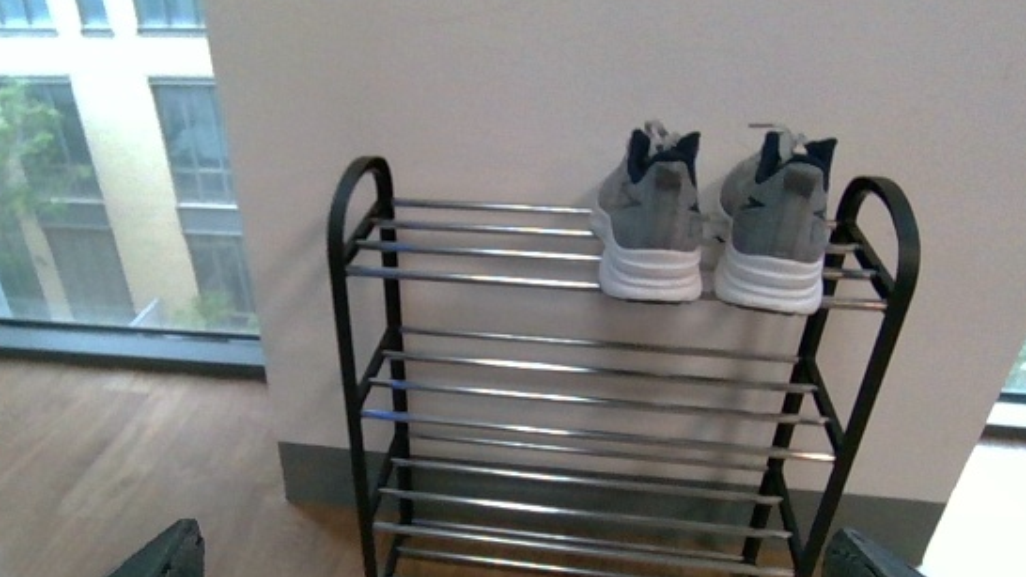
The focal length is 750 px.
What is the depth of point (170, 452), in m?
1.296
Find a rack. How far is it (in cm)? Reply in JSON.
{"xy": [568, 491], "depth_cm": 98.8}
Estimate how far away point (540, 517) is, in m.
1.020
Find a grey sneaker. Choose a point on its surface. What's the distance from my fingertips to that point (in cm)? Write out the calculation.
Where the fingertips would meet: at (512, 547), depth ≈ 10.0 cm
Grey sneaker: at (647, 220), depth ≈ 62.3 cm
Ahead = object depth − fingertip depth = 62.3 − 10.0 = 52.3 cm
Right of the fingertips ≈ 15.4 cm
Down from the fingertips ≈ -15.4 cm
Distance = √(ahead² + right² + down²) = √(52.3² + 15.4² + (-15.4)²) = 56.7 cm
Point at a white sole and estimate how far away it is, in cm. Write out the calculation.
Location: (750, 280)
Opposite edges: (717, 271), (822, 291)
Size in the image = √((822 − 717)² + (291 − 271)²) = 107 px
Real size ≈ 8.4 cm
Distance = focal length × real size ÷ size in the image = 750 × 8.4 ÷ 107 = 58.9 cm
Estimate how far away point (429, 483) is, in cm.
102.8
